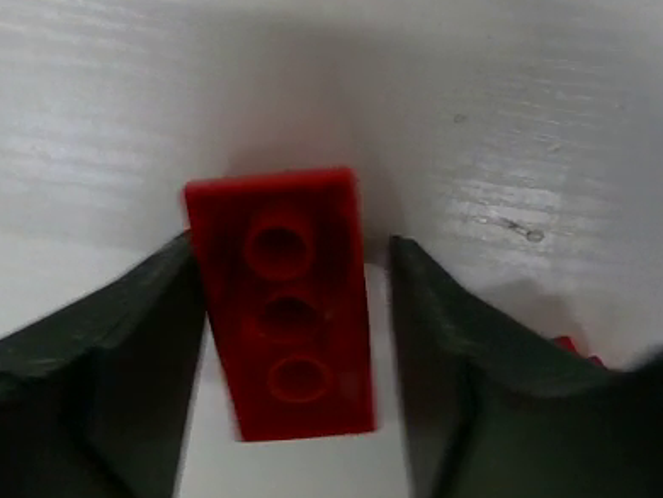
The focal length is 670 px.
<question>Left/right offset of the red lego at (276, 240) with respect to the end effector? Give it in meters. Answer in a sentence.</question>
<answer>The side-to-side move that centers the gripper on the red lego at (276, 240) is 0.003 m to the left.</answer>
